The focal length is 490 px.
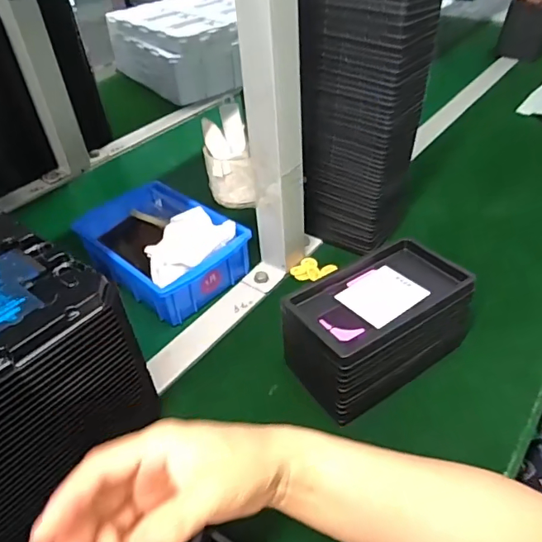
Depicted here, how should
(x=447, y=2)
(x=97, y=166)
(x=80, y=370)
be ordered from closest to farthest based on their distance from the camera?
(x=80, y=370) < (x=97, y=166) < (x=447, y=2)

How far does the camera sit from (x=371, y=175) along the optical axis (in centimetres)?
54.3

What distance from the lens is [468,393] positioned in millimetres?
463

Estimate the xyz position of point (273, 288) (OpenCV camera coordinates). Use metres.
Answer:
(0.004, 0.021, 0.583)

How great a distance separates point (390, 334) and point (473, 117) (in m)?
0.660

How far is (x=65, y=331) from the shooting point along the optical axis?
0.346m

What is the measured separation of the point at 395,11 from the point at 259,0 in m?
0.127

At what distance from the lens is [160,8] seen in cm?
118.2

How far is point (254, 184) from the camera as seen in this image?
536 millimetres

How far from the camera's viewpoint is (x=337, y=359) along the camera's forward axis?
0.389m

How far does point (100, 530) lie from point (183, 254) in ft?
1.062

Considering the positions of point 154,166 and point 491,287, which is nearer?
point 491,287

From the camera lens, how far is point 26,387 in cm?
33.8

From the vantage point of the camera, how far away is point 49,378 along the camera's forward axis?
0.351 meters

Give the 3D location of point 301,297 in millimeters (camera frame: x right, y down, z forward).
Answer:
(29, 24, 452)

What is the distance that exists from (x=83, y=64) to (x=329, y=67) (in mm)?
495

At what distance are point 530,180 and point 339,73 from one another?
37.1 cm

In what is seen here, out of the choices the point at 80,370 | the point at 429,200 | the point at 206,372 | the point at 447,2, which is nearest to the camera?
the point at 80,370

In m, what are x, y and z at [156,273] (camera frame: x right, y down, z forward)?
(-0.130, 0.002, 0.557)

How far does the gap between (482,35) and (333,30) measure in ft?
4.264

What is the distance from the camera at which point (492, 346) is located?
0.498 metres

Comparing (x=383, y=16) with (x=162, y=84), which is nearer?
(x=383, y=16)

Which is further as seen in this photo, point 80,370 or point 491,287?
point 491,287
